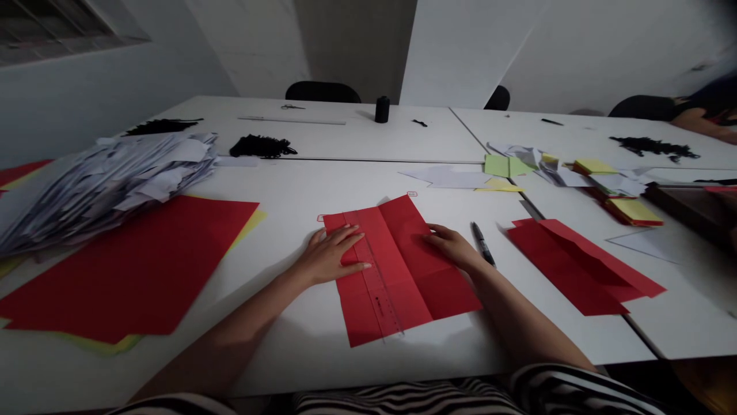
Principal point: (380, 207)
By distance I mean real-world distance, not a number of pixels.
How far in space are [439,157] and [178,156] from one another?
25.76 inches

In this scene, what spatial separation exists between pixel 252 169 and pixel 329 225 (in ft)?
1.06

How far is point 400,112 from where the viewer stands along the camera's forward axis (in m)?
0.85

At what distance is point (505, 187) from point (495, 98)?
1.11m

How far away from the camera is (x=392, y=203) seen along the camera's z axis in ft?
1.38

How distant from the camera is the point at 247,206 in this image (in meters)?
0.41

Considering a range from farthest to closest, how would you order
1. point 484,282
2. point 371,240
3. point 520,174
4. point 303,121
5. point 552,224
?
point 303,121, point 520,174, point 552,224, point 371,240, point 484,282

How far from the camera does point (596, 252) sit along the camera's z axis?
373 millimetres

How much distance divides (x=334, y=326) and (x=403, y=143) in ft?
2.22

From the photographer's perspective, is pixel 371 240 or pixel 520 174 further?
pixel 520 174

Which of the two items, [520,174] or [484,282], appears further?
[520,174]

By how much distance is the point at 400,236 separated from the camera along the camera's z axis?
1.247 feet

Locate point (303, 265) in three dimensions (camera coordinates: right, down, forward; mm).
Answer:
(-124, 125, 294)

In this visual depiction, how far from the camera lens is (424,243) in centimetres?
35.7

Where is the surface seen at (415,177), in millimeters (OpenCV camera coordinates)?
(104, -115, 531)

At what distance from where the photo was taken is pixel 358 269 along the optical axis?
321 millimetres

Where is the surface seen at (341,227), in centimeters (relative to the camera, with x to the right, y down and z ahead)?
(-8.4, 5.7, 39.6)

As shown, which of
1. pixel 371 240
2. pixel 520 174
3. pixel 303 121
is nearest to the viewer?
pixel 371 240

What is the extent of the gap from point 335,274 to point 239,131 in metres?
0.71

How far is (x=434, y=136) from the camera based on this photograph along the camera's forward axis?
70.3 cm

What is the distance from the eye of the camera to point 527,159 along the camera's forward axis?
1.978ft

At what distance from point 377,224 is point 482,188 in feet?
1.12
